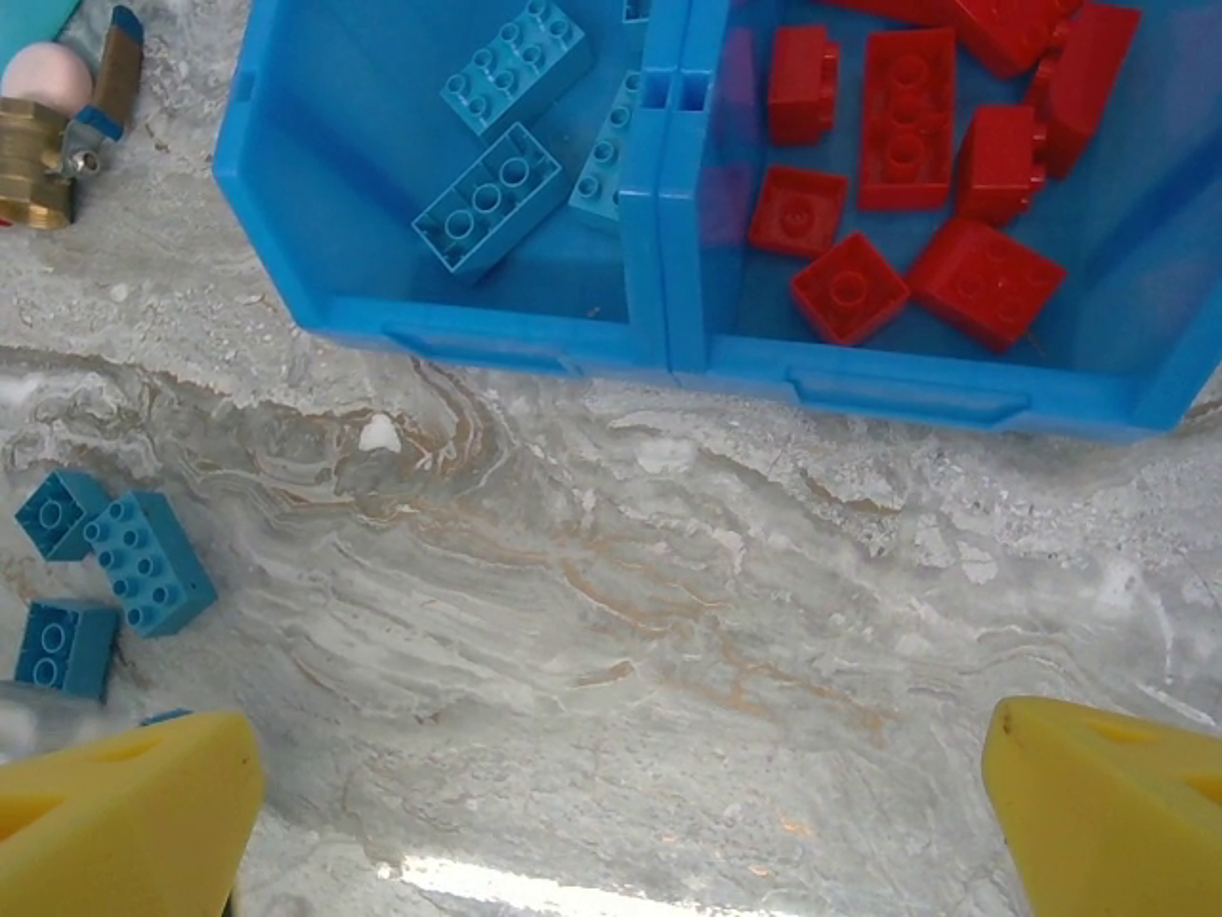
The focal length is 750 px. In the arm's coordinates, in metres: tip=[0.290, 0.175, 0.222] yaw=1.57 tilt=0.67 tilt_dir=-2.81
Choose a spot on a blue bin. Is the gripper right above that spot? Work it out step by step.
Blue bin: at (340, 138)
Where the gripper would land: (755, 645)
Gap right in the picture ≈ -0.138 m
Gap up in the picture ≈ 0.192 m
Picture right, in the arm's axes = (cos(yaw), sin(yaw)) = (cos(1.57), sin(1.57)) = (0.001, 1.000)
Picture up, in the arm's axes = (-sin(yaw), cos(yaw)) = (-1.000, 0.001)
Move = gap right * picture right + gap up * picture up = -0.138 * (0.001, 1.000) + 0.192 * (-1.000, 0.001) = (-0.192, -0.138) m
Goal = tip + move = (0.290, 0.175) + (-0.192, -0.138) = (0.098, 0.037) m
Length of the move = sqrt((-0.192)^2 + (-0.138)^2) = 0.236 m
Lined up (within 0.02 m)? 0.236 >= 0.02, so no
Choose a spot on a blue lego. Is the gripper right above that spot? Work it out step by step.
Blue lego: at (541, 52)
Where the gripper would land: (755, 645)
Gap right in the picture ≈ -0.075 m
Gap up in the picture ≈ 0.251 m
Picture right, in the arm's axes = (cos(yaw), sin(yaw)) = (cos(1.57), sin(1.57)) = (0.001, 1.000)
Picture up, in the arm's axes = (-sin(yaw), cos(yaw)) = (-1.000, 0.001)
Move = gap right * picture right + gap up * picture up = -0.075 * (0.001, 1.000) + 0.251 * (-1.000, 0.001) = (-0.251, -0.075) m
Goal = tip + move = (0.290, 0.175) + (-0.251, -0.075) = (0.039, 0.100) m
Length of the move = sqrt((-0.251)^2 + (-0.075)^2) = 0.262 m
Lined up (within 0.02 m)? 0.262 >= 0.02, so no
